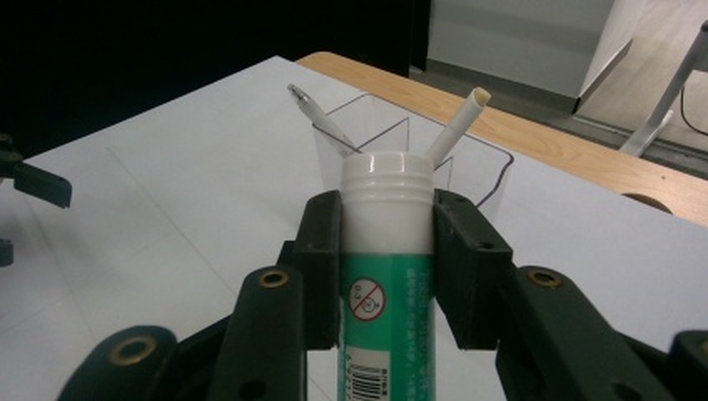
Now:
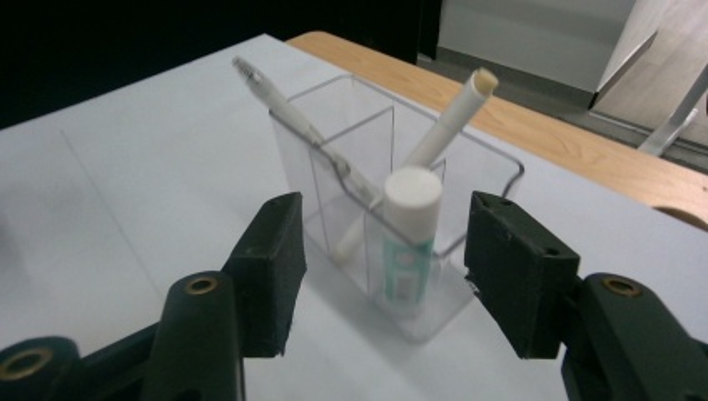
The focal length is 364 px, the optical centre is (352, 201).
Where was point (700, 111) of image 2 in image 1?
[675, 112]
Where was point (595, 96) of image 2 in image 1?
[578, 101]
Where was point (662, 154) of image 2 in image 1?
[642, 154]
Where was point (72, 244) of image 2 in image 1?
[137, 242]
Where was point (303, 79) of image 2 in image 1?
[316, 95]
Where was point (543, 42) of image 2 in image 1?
[527, 52]
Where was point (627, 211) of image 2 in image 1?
[599, 196]
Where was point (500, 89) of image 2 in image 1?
[491, 99]
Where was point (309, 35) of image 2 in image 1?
[316, 55]
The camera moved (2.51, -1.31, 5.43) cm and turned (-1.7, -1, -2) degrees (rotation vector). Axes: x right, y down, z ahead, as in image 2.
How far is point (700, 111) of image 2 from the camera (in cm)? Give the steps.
Match in image 1: (675, 112)
Lens distortion: small
With the camera's turn undone = (675, 112) rotated by (1.7, 1, 2) degrees = (692, 111)
Parallax in x = 692 − 700 = -8 px, too small to triangulate
Depth ≈ 137.4 cm
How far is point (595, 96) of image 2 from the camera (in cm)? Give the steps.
Match in image 1: (578, 101)
Lens distortion: small
With the camera's turn undone = (578, 101) rotated by (1.7, 1, 2) degrees = (592, 96)
Parallax in x = 592 − 595 = -3 px, too small to triangulate
Depth ≈ 141.2 cm
